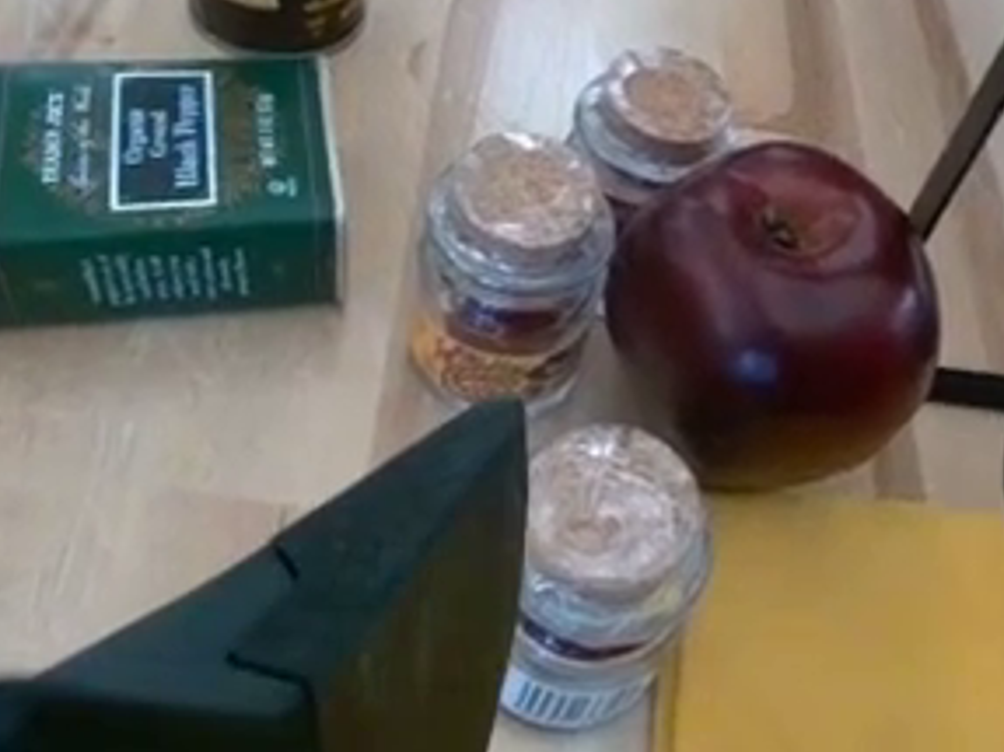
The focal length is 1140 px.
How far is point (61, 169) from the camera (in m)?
0.24
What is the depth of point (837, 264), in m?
0.22
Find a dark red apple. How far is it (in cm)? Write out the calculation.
Pixel: (771, 316)
Edges: (690, 171), (872, 458)
Size in pixels = √((872 − 690)² + (458 − 171)²) = 340 px
Real size ≈ 6.8 cm
Distance from the camera = focal length × real size / size in pixels = 1140 × 6.8 / 340 = 22.8 cm
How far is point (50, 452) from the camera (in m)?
0.23
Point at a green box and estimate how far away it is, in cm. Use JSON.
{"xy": [134, 190], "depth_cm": 24.0}
